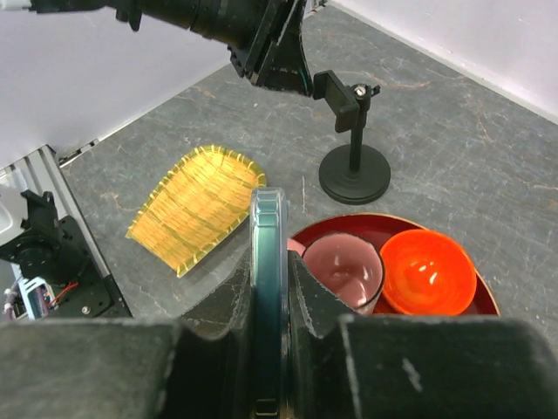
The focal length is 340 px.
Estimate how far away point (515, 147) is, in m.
0.54
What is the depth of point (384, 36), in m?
0.72
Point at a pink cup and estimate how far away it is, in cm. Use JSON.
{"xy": [345, 271], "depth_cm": 44.1}
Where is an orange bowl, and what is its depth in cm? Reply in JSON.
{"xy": [427, 271], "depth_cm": 41.8}
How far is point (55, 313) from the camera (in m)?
0.49
